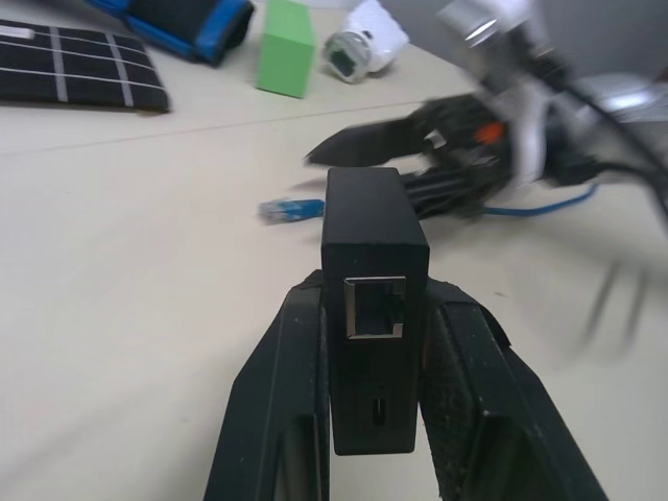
The length of the small black box is what? Tell me briefly.
72 millimetres end to end.

What's the actual width across the small black box? Tell me briefly.
19 millimetres

How much distance separates the camera from the small black box? Answer in a sentence.
The small black box sits about 75 millimetres away.

